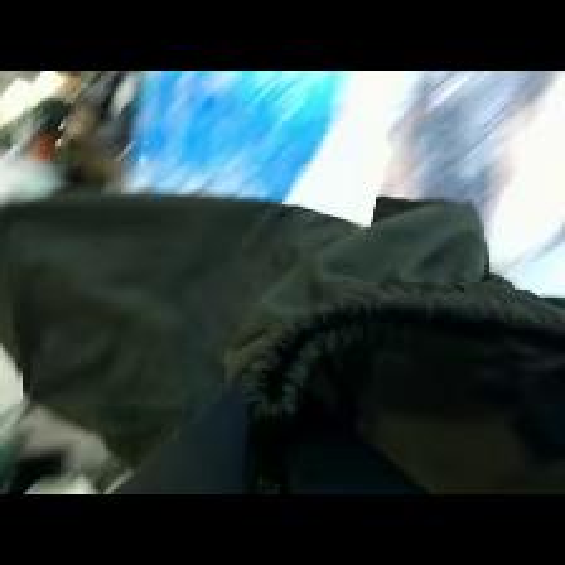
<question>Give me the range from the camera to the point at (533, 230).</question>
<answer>0.349 m</answer>
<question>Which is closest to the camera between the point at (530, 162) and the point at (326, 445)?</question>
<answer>the point at (326, 445)</answer>
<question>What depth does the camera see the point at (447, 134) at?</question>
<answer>0.401 m</answer>
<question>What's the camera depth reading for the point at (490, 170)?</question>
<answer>0.375 m</answer>
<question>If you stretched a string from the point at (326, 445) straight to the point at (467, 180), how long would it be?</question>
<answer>0.321 m</answer>
